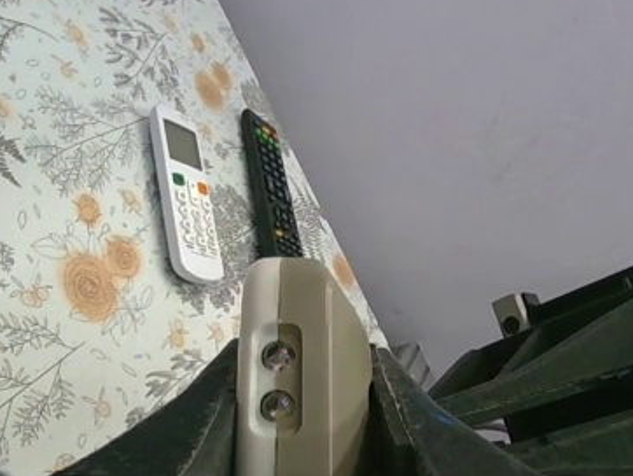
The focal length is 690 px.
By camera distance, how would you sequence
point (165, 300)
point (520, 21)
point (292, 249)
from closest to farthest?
point (165, 300)
point (292, 249)
point (520, 21)

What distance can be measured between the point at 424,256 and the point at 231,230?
0.923 ft

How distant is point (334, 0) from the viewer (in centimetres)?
74.9

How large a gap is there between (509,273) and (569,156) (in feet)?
0.467

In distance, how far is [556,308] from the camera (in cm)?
22.1

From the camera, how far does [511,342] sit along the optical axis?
0.213 metres

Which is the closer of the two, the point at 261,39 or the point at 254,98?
the point at 254,98

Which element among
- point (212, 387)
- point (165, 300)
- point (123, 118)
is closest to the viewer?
point (212, 387)

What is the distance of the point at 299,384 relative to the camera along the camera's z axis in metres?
0.103

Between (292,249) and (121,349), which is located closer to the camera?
(121,349)

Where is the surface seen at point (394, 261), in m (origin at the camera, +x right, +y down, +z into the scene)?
(0.091, 0.028, 0.804)

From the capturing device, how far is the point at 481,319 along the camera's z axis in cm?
78.6

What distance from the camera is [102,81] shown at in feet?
1.696

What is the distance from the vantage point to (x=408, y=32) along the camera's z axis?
73.2 centimetres

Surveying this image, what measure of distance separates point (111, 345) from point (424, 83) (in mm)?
462

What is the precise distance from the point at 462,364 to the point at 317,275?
110 mm

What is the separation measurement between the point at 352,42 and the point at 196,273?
1.227 feet

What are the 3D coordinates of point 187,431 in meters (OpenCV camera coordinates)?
(-0.018, 0.027, 0.093)

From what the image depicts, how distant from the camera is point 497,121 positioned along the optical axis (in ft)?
2.377

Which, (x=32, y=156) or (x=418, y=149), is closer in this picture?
(x=32, y=156)

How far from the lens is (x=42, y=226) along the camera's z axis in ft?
1.350

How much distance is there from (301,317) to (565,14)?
2.167 ft

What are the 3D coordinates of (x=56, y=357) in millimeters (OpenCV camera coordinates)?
(-146, 68, 382)
